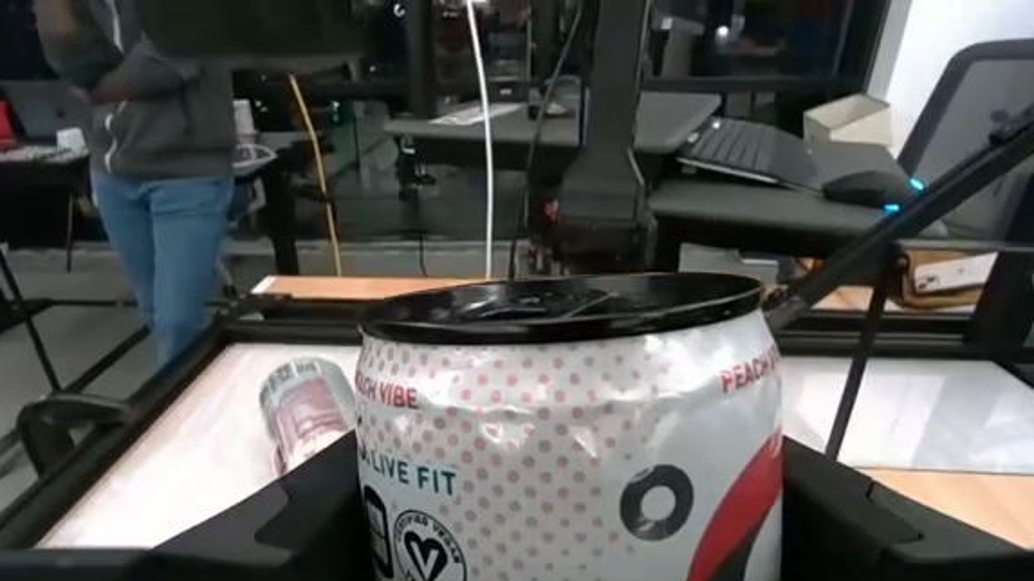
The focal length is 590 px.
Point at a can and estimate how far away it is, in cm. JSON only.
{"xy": [571, 406], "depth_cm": 5.9}
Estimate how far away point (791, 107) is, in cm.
332.7
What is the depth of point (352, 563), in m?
0.077
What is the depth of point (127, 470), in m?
0.400
